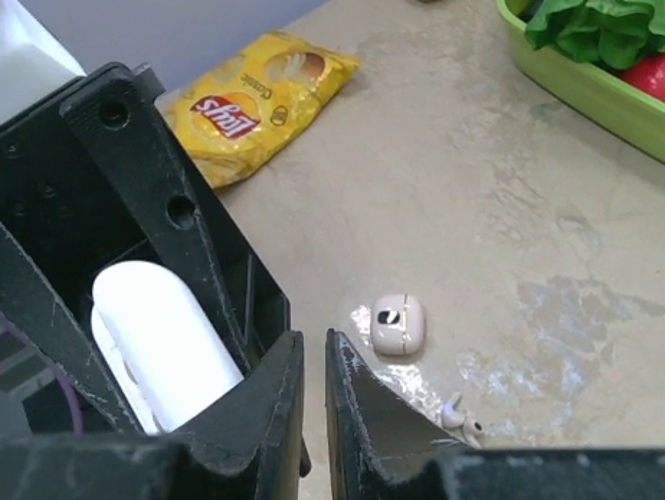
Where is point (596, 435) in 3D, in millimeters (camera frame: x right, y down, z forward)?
(195, 138, 416)

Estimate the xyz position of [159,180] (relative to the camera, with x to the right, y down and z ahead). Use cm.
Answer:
(-4.9, -2.0, 16.1)

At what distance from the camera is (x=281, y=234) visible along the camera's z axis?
1.891 ft

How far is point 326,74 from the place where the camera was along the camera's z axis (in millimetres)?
648

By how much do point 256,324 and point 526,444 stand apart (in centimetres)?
30.5

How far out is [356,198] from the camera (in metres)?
0.584

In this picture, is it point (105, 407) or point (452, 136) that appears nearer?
point (105, 407)

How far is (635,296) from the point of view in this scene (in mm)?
470

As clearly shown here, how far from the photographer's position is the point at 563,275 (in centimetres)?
49.2

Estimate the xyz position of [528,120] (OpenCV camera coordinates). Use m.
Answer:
(0.203, -0.134, 0.597)

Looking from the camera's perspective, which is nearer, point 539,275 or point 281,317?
point 281,317

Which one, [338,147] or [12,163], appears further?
[338,147]

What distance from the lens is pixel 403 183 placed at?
583 mm

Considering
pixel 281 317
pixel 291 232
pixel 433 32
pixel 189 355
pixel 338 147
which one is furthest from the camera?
pixel 433 32

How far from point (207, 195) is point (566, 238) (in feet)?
1.353

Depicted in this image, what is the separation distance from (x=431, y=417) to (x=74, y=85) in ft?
0.487

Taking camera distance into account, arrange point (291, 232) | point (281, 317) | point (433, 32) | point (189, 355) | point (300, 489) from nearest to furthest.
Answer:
1. point (189, 355)
2. point (281, 317)
3. point (300, 489)
4. point (291, 232)
5. point (433, 32)

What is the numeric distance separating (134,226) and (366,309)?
1.133 feet

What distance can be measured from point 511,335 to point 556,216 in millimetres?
128

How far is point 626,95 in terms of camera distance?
49.6cm

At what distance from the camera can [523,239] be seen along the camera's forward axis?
520 millimetres

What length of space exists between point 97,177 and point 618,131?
0.521 meters

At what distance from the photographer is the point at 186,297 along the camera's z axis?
148mm
